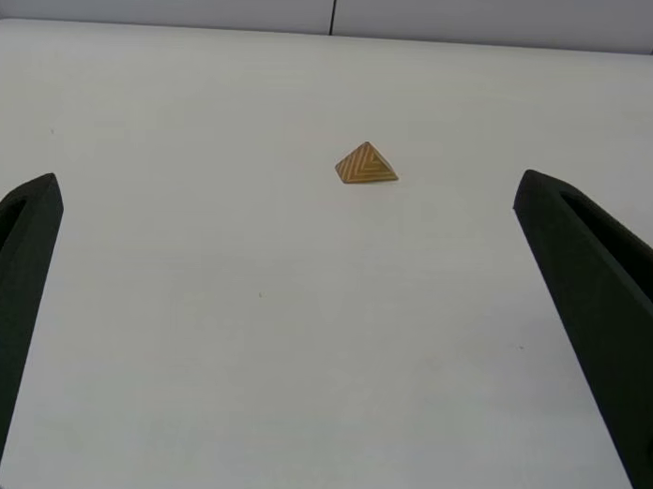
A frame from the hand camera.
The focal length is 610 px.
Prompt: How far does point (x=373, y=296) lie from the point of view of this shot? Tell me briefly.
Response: The image puts point (x=373, y=296) at a depth of 40.3 cm.

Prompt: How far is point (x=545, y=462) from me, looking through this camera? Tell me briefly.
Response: From the lens, point (x=545, y=462) is about 33.3 cm away.

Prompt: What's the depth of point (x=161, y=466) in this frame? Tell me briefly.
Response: The distance from the camera to point (x=161, y=466) is 29.4 cm.

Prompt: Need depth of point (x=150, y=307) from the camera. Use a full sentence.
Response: Seen from the camera, point (x=150, y=307) lies at a depth of 36.6 cm.

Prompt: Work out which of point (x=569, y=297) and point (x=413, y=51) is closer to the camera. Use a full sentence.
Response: In the comparison between point (x=569, y=297) and point (x=413, y=51), the closer to the camera is point (x=569, y=297).

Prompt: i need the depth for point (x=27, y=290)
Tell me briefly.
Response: The range from the camera to point (x=27, y=290) is 9.1 cm.

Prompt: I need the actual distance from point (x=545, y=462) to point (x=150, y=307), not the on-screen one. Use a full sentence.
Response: Point (x=150, y=307) lies at a distance from point (x=545, y=462) of about 23.5 cm.

